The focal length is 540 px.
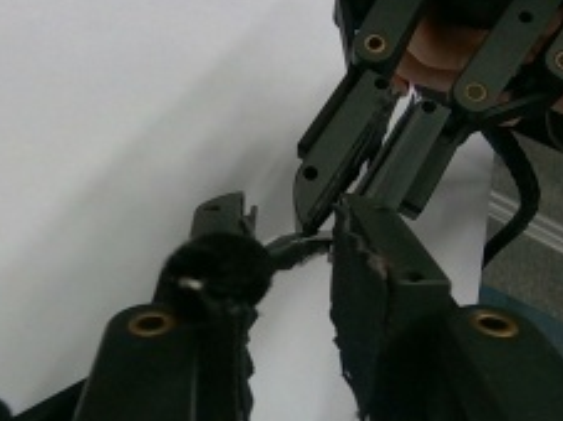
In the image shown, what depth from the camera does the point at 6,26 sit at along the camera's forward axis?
291 millimetres

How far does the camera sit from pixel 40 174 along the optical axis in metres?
0.229

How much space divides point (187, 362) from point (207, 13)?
1.080ft

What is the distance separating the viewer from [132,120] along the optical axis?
26.9cm

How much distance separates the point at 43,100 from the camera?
261mm

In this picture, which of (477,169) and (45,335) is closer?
(45,335)

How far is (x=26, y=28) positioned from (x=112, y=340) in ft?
0.929

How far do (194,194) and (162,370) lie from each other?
0.187m

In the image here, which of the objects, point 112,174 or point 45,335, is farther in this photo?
point 112,174

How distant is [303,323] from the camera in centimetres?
21.8

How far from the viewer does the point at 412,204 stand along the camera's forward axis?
5.37 inches

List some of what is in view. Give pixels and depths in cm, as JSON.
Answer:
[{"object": "small dark fuzzy knob", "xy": [217, 271], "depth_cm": 7.5}]

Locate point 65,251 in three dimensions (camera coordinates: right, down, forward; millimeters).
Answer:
(-86, 16, 208)

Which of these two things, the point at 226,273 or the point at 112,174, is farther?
the point at 112,174

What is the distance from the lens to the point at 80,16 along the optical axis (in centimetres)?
31.6

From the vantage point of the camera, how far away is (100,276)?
205mm

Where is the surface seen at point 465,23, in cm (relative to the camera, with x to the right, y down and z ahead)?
(5.8, -6.0, 17.8)
